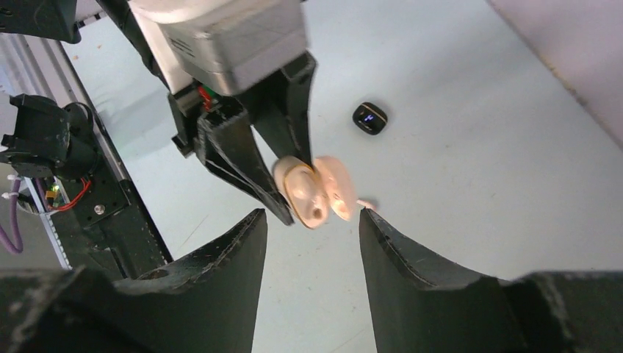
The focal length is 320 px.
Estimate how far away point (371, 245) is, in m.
0.117
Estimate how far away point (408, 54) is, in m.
0.559
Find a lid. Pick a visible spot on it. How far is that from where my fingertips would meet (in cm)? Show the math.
Where the fingertips would meet: pixel (312, 214), depth: about 14.9 cm
Lid: pixel (338, 185), depth: about 19.7 cm
Ahead = object depth - fingertip depth = 19.7 - 14.9 = 4.8 cm
Right of the fingertips: about 1.6 cm
Down from the fingertips: about -1.2 cm
Distance = sqrt(ahead^2 + right^2 + down^2) = sqrt(4.8^2 + 1.6^2 + (-1.2)^2) = 5.2 cm
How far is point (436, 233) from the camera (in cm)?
48.1
